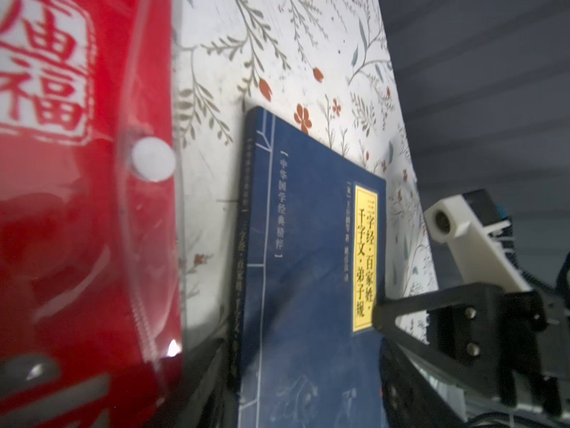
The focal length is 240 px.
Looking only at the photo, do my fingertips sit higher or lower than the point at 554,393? higher
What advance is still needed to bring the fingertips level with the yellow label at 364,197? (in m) about 0.102 metres
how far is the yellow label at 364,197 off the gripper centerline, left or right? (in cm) right by 4.8 centimetres
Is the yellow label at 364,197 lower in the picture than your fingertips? no
